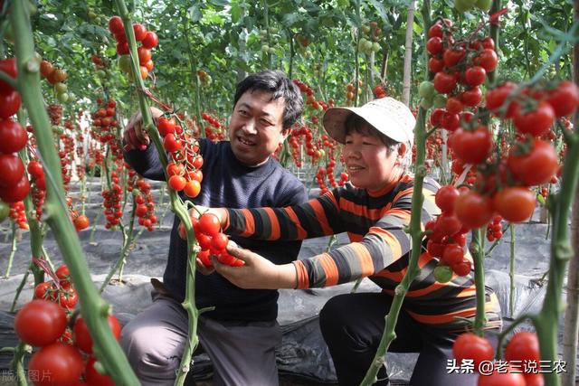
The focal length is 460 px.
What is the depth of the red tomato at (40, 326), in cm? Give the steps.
Edges: (14, 323), (67, 323)
Actual span: about 5.5 cm
Span in the image = 67 - 14 = 53 px
Distance from the camera = focal length * actual span / span in the image = 460 * 5.5 / 53 = 47.7 cm
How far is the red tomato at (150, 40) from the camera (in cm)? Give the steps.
Edges: (149, 31), (149, 49)
Actual span: about 3.7 cm
Span in the image = 49 - 31 = 18 px
Distance from the camera = focal length * actual span / span in the image = 460 * 3.7 / 18 = 94.6 cm
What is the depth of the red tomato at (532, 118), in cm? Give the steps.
Edges: (515, 128), (554, 112)
Actual span: about 3.4 cm
Span in the image = sqrt((554 - 515)^2 + (128 - 112)^2) = 42 px
Distance from the camera = focal length * actual span / span in the image = 460 * 3.4 / 42 = 37.2 cm
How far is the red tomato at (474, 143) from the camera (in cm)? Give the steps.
Edges: (450, 145), (492, 145)
Actual span: about 3.7 cm
Span in the image = 492 - 450 = 42 px
Distance from the camera = focal length * actual span / span in the image = 460 * 3.7 / 42 = 40.5 cm
